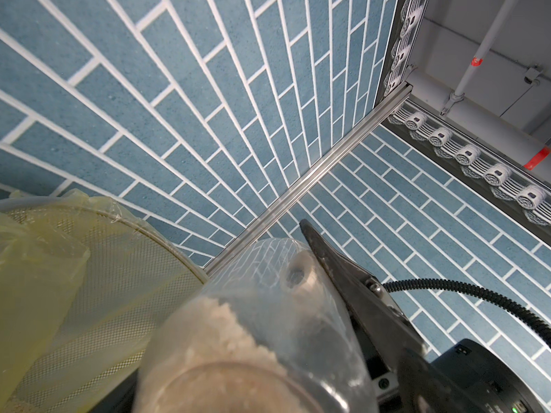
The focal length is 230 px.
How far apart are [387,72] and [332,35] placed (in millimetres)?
282

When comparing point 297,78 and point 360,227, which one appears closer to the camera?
point 297,78

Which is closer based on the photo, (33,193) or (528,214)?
(33,193)

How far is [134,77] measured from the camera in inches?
10.69

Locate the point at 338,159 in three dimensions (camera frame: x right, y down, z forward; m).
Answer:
(0.190, -0.128, 0.701)

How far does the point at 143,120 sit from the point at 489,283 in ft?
2.43

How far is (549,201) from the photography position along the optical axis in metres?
0.53

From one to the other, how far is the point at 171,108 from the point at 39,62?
121mm

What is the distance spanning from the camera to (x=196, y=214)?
0.49 metres

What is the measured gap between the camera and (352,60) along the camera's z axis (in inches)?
19.50

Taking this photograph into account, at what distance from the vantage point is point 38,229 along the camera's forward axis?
7.05 inches

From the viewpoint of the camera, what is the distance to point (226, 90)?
0.35 meters

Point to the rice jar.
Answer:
(253, 322)

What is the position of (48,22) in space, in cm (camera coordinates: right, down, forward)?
(-18.8, -14.3, 21.0)

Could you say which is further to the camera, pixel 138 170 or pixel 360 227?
pixel 360 227

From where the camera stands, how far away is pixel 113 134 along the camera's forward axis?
293 mm

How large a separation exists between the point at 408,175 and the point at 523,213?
26.3cm

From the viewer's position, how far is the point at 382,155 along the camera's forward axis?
0.68m
